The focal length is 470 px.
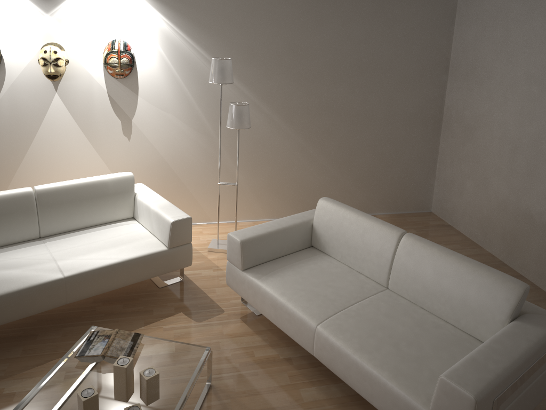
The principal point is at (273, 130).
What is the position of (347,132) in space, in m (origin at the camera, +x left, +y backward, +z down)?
(-0.76, -4.76, 0.02)

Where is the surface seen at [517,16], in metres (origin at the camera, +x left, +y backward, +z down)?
(-2.06, -3.94, -0.96)

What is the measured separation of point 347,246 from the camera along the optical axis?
10.2ft

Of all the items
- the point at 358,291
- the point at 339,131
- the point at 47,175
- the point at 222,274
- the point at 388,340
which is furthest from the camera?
the point at 339,131

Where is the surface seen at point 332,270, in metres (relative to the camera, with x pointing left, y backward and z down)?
(-0.39, -3.05, 0.91)

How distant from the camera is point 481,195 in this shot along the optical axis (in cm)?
440

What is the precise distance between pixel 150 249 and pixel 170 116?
4.71ft

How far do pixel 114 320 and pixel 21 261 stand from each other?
70 cm

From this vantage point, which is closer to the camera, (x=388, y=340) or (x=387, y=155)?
(x=388, y=340)

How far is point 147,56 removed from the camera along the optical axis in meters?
4.15

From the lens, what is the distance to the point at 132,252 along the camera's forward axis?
319 cm

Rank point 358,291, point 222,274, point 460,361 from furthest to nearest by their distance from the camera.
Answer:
point 222,274, point 358,291, point 460,361

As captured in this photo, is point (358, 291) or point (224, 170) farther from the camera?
point (224, 170)

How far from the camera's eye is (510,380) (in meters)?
1.96

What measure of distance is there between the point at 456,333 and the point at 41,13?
381 cm

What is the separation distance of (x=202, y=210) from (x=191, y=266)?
2.77 feet

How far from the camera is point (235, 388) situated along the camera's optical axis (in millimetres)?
2545

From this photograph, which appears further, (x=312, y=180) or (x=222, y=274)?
(x=312, y=180)

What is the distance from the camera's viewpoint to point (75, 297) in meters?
2.92

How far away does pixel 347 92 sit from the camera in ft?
15.3

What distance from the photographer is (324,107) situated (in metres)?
4.65

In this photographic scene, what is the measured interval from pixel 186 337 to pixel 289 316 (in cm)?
73

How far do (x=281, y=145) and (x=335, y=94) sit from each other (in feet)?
2.41
